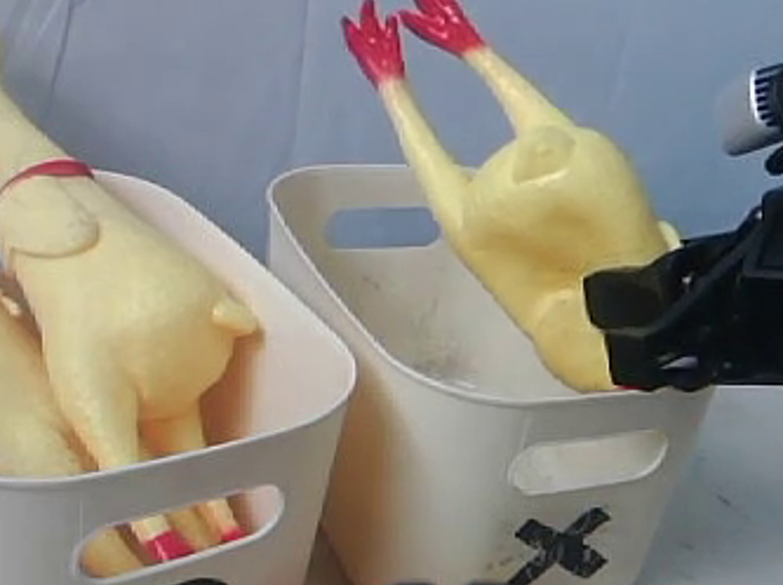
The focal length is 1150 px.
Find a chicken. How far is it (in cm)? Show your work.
Position in the image: (556, 210)
Endpoints: (442, 231), (577, 125)
Size in pixels = √((577 - 442)² + (231 - 125)²) = 172 px
Actual size ≈ 7.3 cm
Distance = focal length × actual size / size in pixels = 1150 × 7.3 / 172 = 48.8 cm
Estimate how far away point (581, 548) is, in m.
0.54
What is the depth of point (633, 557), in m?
0.56
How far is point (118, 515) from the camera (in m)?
0.39
